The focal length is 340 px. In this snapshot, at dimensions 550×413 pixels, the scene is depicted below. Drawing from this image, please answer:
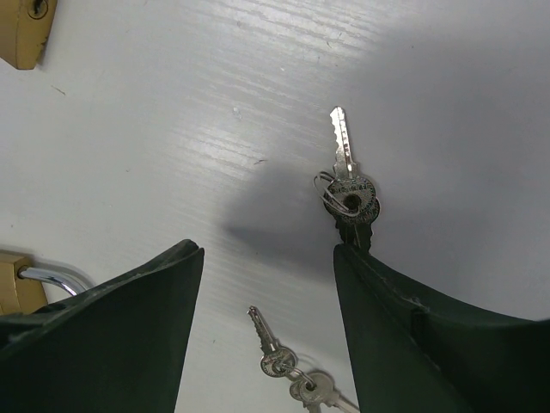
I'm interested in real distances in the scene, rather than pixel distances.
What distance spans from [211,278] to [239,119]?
8.5 centimetres

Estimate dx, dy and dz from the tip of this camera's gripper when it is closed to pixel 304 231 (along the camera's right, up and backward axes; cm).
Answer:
(1.7, 0.6, -0.5)

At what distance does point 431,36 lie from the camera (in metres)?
0.115

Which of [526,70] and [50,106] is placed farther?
[50,106]

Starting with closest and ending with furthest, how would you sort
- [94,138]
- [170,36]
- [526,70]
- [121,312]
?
1. [121,312]
2. [526,70]
3. [170,36]
4. [94,138]

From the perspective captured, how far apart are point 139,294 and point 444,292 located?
4.97 inches

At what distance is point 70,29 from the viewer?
0.151 meters

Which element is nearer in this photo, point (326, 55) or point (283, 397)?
point (326, 55)

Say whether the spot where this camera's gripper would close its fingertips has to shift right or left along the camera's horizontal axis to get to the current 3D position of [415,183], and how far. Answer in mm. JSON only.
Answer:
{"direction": "right", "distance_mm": 59}

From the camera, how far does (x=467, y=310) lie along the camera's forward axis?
72 mm

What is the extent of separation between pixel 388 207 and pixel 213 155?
0.080 meters

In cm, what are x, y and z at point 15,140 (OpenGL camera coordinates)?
(-14.1, 3.5, -18.3)

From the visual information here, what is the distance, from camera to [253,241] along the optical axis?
0.537 feet

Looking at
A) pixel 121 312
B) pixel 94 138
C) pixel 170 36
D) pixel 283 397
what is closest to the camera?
pixel 121 312

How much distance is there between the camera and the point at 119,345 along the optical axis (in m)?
0.068

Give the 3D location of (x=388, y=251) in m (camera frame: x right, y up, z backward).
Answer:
(0.051, -0.021, -0.147)

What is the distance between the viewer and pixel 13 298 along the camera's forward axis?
209 millimetres

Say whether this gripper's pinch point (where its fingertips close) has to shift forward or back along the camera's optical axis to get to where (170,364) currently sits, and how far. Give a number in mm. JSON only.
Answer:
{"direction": "back", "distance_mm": 46}

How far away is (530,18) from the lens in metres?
0.106

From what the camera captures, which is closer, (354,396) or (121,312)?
(121,312)

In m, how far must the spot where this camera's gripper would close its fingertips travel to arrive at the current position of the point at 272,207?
0.018

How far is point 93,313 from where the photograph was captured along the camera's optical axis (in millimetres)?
66

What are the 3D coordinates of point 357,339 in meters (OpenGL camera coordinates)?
(0.028, -0.045, -0.112)

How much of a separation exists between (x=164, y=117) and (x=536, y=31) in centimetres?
14.3

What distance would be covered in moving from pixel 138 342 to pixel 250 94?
10.1 cm

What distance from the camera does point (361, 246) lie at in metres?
0.144

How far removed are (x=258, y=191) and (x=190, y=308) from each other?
58 millimetres
